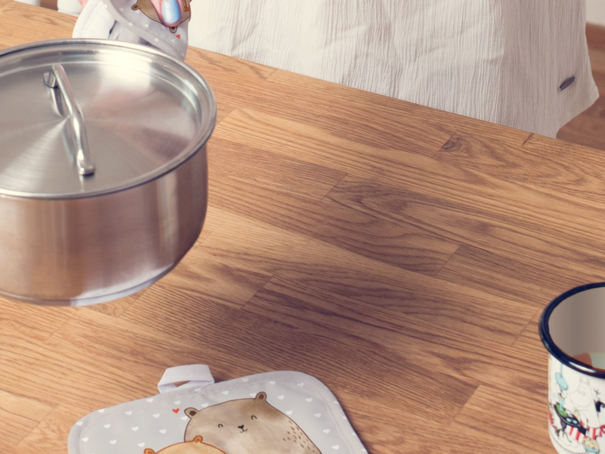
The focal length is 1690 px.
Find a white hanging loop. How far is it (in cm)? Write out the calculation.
Pixel: (185, 375)
Opposite edges: (158, 382), (211, 373)
Size in pixels = √((211 − 158)² + (382 − 373)²) = 54 px
Physical size ≈ 3.7 cm
Distance = focal length × physical size ÷ size in pixels = 1690 × 3.7 ÷ 54 = 115.8 cm
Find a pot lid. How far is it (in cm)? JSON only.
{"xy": [65, 117], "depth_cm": 109.3}
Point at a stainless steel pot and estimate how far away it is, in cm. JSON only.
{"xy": [68, 167], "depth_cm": 105.4}
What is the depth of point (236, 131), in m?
1.445
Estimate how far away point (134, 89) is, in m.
1.132
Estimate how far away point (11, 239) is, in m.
1.030
